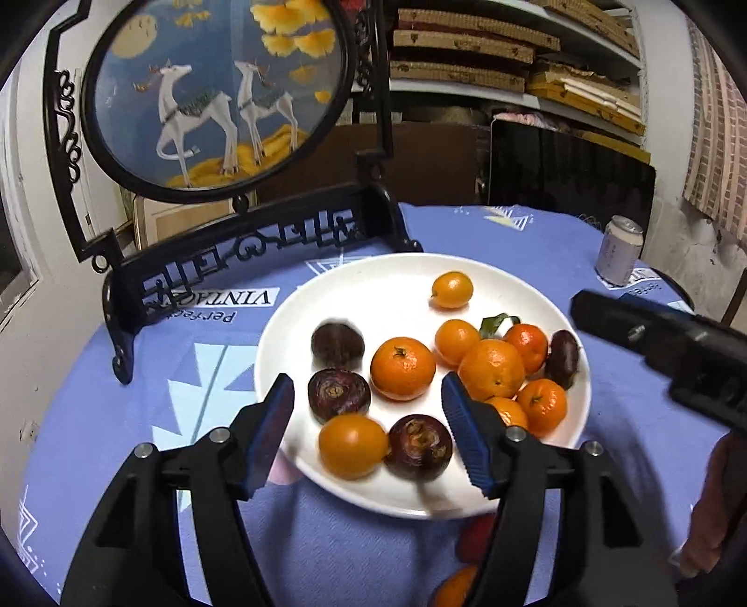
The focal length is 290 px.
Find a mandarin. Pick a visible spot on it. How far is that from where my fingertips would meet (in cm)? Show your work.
Where the fingertips would meet: at (369, 379), depth: about 13.1 cm
Mandarin: at (403, 367), depth: about 17.7 cm
Forward = object depth - fingertip depth = 17.7 - 13.1 = 4.6 cm
Right of the fingertips: about 2.1 cm
Down from the fingertips: about 0.5 cm
Distance = sqrt(forward^2 + right^2 + down^2) = sqrt(4.6^2 + 2.1^2 + 0.5^2) = 5.1 cm
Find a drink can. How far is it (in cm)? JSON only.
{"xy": [610, 271], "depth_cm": 30.3}
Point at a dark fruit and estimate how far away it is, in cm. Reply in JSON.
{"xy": [421, 448], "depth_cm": 14.3}
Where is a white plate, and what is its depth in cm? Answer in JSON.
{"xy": [382, 293], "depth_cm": 28.6}
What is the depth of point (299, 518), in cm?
13.3
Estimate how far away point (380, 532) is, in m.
0.127
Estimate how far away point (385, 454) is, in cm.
14.7
